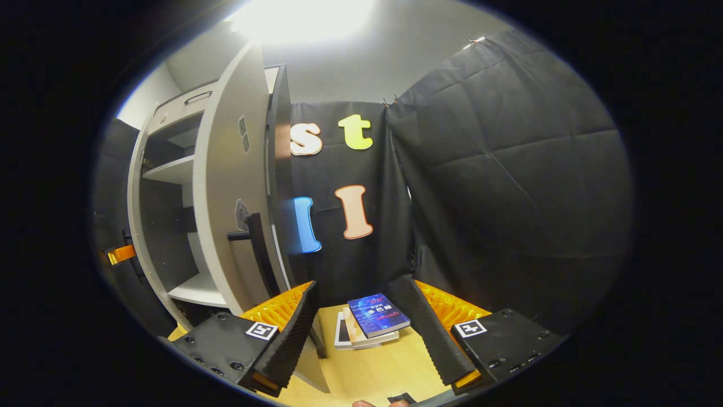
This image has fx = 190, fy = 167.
Camera-to-surface at (493, 280) range?
Answer:
50.8 cm.
The surface at (454, 106): less than 90 cm from camera?
Answer:
Yes.
Where along the depth axis is the surface at (441, 95), counting from the camera?
Answer:
61.6 cm.
I'd like the distance from the camera to the surface at (408, 91).
Answer:
83.7 cm.
Could you work out the distance between the surface at (353, 182) and the surface at (441, 95)?
Answer:
69.1 cm.
The surface at (454, 106) to the surface at (332, 277), how far?
Answer:
110.4 cm.
